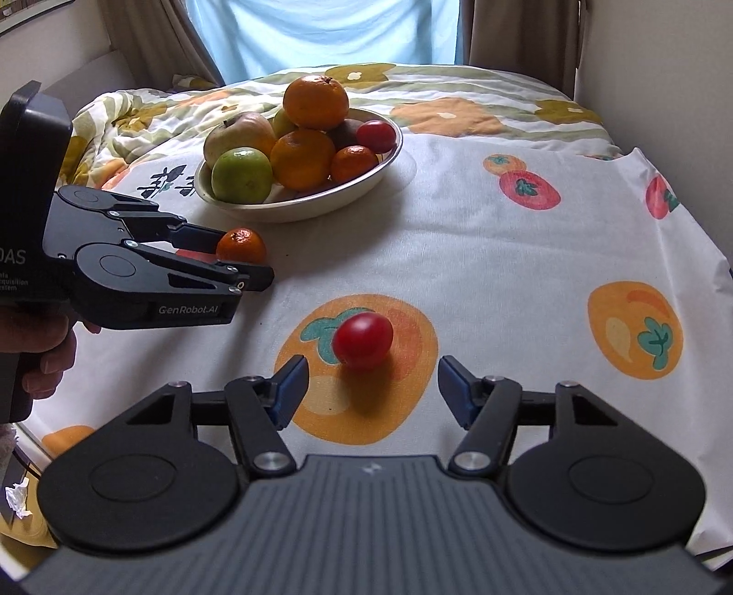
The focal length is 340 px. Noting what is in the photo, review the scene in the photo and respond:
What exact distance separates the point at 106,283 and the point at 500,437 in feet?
0.462

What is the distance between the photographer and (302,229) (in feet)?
0.886

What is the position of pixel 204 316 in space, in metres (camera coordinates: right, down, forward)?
(-0.081, 0.016, 0.151)

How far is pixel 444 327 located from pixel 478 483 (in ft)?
0.513

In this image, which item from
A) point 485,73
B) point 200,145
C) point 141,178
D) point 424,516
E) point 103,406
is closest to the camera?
point 424,516

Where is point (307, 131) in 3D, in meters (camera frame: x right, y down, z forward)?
(-0.056, -0.133, 0.276)

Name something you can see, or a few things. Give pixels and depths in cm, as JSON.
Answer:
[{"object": "tomato", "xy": [363, 341], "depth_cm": 17.4}]

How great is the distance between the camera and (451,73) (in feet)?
3.295

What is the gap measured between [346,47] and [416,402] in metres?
1.642

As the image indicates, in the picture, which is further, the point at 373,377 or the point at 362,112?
the point at 362,112

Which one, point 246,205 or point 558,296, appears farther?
point 246,205

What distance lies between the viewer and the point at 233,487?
0.044 m

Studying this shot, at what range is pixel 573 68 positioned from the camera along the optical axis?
1027mm

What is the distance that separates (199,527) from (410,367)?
159 mm

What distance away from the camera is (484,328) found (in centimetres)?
19.9

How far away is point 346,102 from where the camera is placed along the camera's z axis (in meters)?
0.283

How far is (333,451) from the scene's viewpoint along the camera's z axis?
15.8 cm

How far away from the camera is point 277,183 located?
0.293 m
